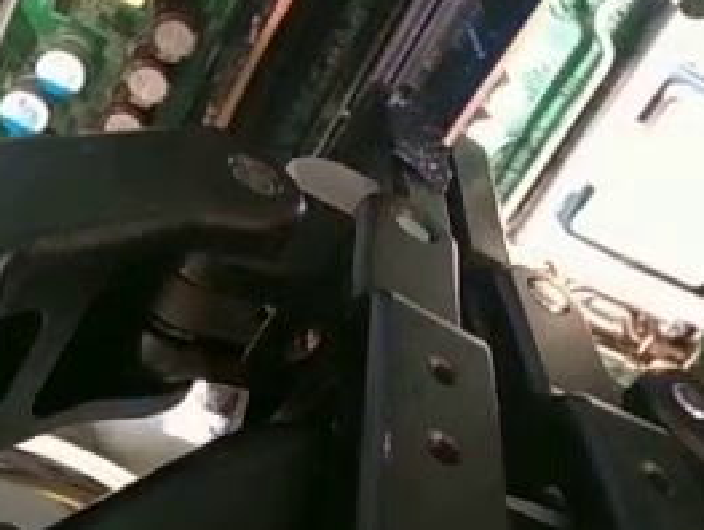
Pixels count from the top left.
- Between the spot at pixel (x=97, y=28) and the spot at pixel (x=394, y=92), what's the distance (mm)? Number only.
= 49
- distance camera the spot at pixel (x=525, y=255)
I need it in mm. Number only.
= 196
- Can you tell me which is farther away, the spot at pixel (x=97, y=28) or the spot at pixel (x=60, y=263)?
= spot at pixel (x=97, y=28)
- So how far is the spot at pixel (x=330, y=418) from the spot at pixel (x=111, y=295) (mm)? Number only.
= 26
- Estimate depth: the spot at pixel (x=394, y=92). I need it in mm. Number only.
= 168
